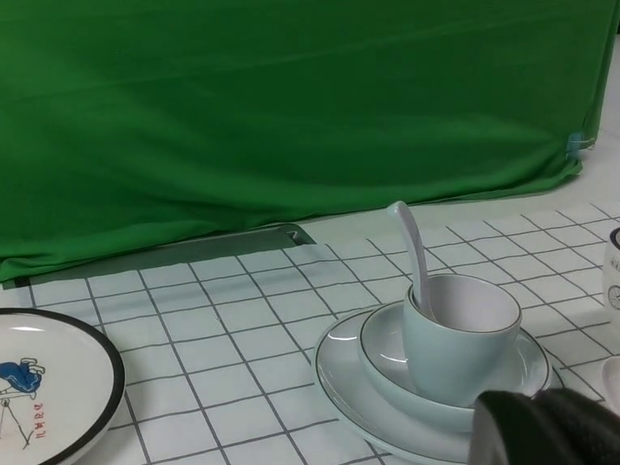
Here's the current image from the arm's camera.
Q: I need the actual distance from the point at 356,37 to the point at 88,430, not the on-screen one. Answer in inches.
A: 18.4 in
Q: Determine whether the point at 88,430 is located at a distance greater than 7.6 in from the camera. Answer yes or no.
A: yes
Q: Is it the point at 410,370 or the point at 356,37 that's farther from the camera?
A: the point at 356,37
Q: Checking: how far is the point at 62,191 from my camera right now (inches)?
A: 25.8 in
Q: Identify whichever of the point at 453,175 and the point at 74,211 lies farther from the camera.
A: the point at 453,175
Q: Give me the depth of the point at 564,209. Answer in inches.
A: 34.1 in
